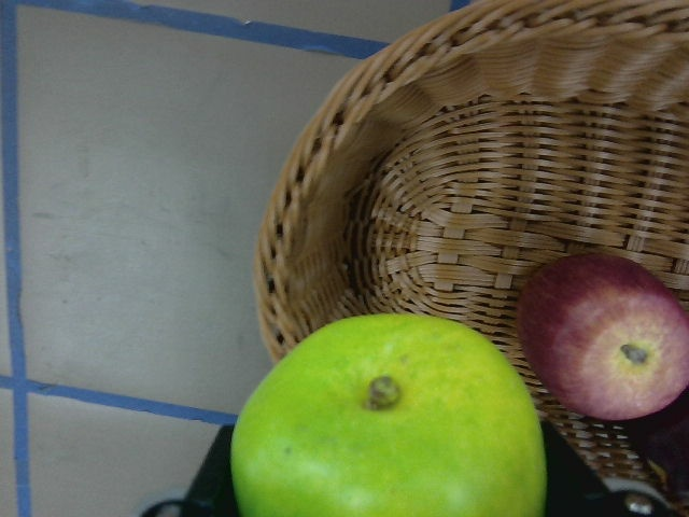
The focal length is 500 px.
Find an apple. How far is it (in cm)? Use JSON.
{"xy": [393, 415], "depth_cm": 12.6}
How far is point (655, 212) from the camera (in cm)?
27.2
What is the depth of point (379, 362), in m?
0.14
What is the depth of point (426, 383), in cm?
13.4
